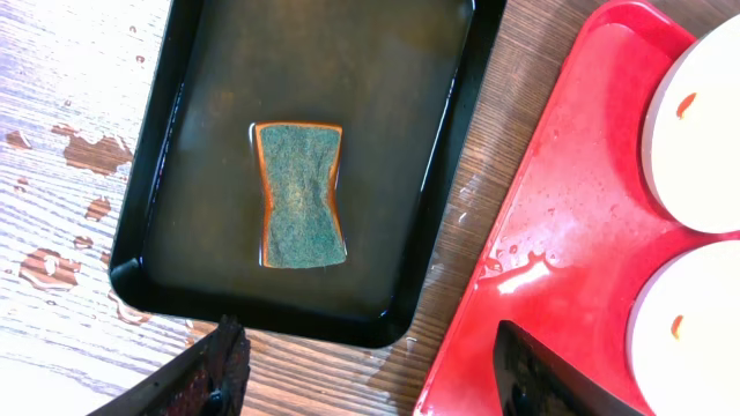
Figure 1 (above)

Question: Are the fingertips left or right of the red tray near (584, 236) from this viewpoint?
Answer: Left

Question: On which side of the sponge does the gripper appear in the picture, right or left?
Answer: Right

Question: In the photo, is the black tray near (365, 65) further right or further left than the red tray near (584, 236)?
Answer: Left

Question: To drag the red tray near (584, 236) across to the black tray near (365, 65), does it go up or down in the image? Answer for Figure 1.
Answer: Up

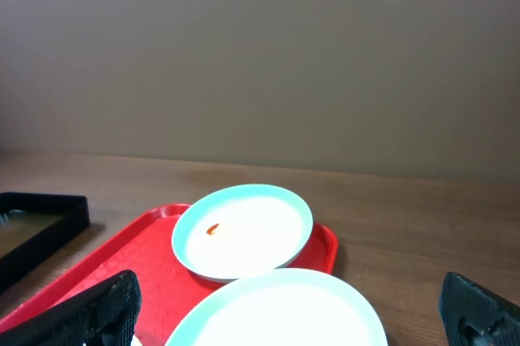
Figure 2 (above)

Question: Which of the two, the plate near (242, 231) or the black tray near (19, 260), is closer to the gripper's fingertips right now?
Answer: The plate

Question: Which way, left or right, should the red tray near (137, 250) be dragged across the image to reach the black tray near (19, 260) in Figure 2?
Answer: Left

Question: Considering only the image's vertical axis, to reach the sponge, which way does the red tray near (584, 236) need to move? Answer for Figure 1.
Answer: Up

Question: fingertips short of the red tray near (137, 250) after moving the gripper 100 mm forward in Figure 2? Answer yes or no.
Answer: Yes

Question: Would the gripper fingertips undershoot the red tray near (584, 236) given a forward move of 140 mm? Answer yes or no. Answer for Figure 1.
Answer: Yes

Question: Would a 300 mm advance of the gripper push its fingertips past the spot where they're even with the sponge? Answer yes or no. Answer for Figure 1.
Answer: Yes

